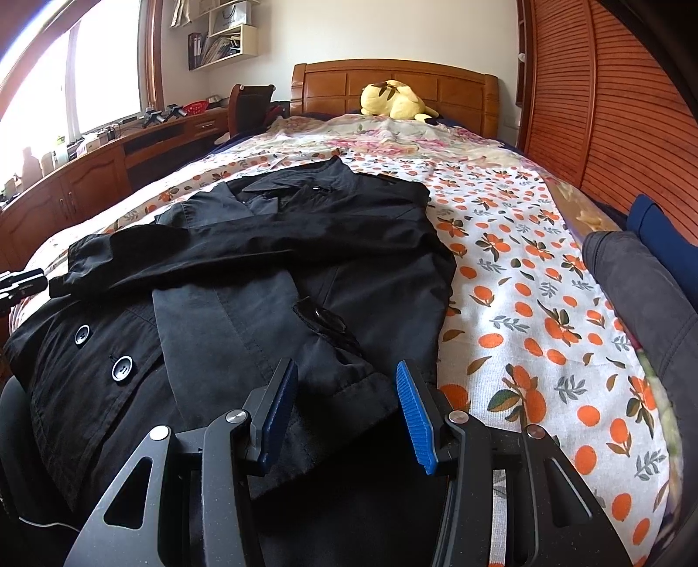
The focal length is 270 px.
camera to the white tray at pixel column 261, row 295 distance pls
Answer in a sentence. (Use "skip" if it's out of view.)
skip

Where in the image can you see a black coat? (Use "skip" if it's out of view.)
column 271, row 279

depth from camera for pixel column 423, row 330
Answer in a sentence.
I'd estimate 185 mm.

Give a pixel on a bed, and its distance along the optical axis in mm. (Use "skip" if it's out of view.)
column 523, row 271, 276 mm

